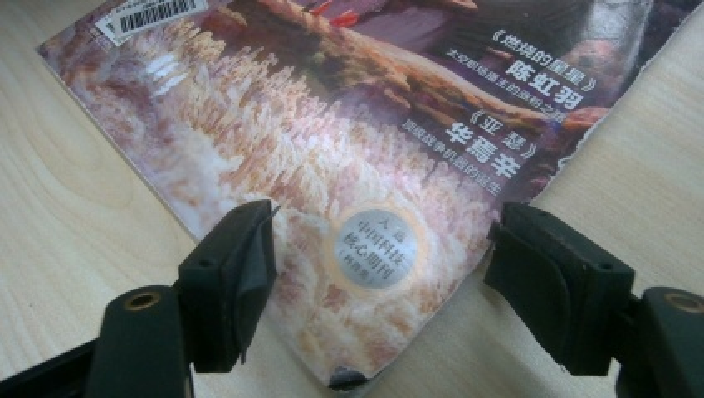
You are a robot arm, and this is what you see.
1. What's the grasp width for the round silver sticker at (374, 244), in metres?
0.023 metres
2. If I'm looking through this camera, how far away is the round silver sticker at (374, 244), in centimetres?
10.6 centimetres
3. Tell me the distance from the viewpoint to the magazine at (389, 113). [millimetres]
123 millimetres
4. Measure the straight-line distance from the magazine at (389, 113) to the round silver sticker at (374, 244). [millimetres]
46 millimetres
